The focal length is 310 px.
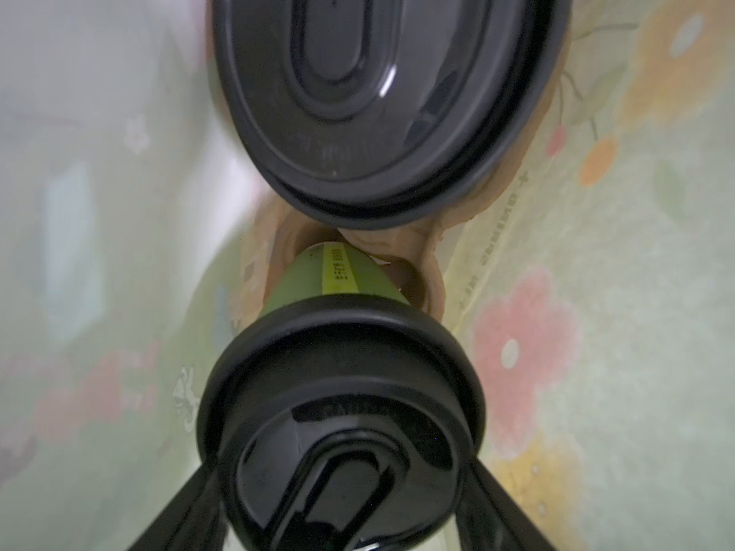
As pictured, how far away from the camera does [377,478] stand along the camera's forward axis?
77 millimetres

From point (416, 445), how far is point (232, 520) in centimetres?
5.0

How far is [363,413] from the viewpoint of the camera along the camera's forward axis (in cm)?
7.1

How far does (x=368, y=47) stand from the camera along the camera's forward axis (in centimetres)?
6.8

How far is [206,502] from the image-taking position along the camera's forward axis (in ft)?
0.221

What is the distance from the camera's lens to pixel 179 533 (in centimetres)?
5.8

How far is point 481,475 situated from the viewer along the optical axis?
80 millimetres

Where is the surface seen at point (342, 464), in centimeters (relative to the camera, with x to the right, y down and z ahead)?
(-0.7, 4.3, 7.4)

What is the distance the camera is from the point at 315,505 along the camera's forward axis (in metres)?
0.076

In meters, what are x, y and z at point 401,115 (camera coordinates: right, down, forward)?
(0.007, -0.033, 0.070)

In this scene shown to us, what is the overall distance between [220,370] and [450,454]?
6.2 cm

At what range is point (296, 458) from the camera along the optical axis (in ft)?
0.239

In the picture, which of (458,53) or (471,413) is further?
(471,413)

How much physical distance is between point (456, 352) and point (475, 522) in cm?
3.7

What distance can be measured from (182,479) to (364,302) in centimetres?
17.6

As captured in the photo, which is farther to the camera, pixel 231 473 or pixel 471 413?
pixel 471 413
